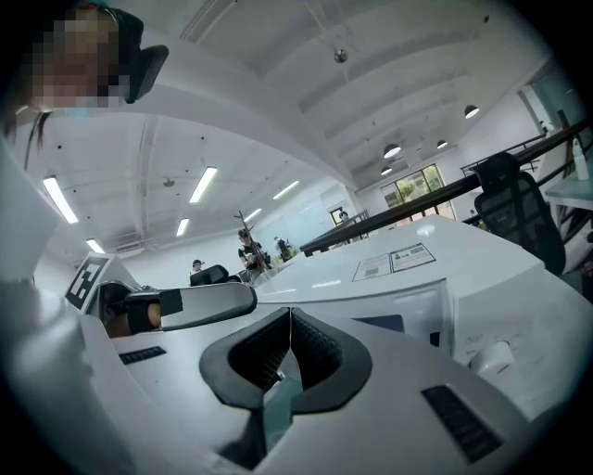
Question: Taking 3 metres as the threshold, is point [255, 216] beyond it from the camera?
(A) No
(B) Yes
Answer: B

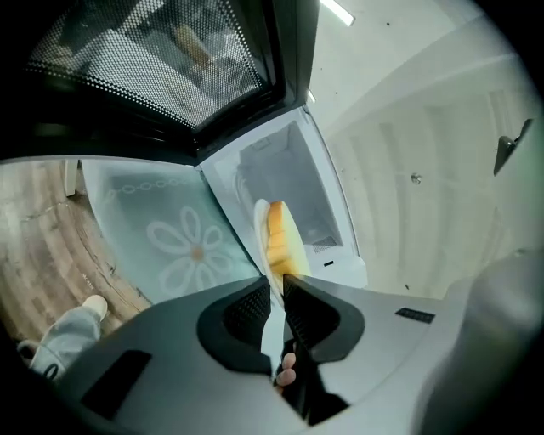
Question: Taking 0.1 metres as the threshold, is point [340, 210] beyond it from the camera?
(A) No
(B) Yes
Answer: B

